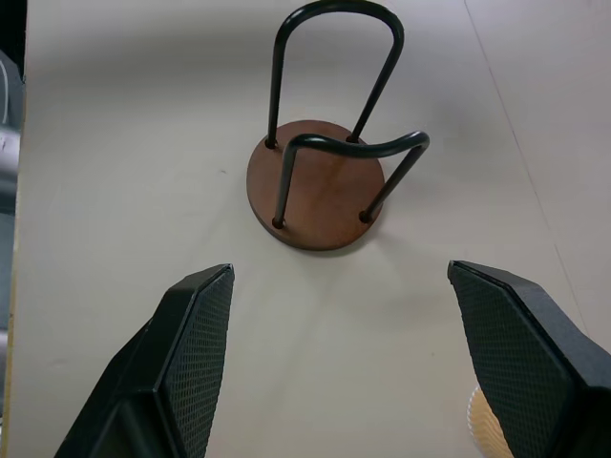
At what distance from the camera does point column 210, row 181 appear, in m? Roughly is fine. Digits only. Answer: 0.27
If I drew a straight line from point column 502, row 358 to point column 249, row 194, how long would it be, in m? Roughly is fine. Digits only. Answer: 0.21
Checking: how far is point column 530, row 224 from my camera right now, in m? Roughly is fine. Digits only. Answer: 0.30
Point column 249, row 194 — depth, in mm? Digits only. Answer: 264
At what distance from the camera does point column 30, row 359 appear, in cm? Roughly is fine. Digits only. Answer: 22
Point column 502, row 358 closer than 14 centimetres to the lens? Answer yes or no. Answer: Yes
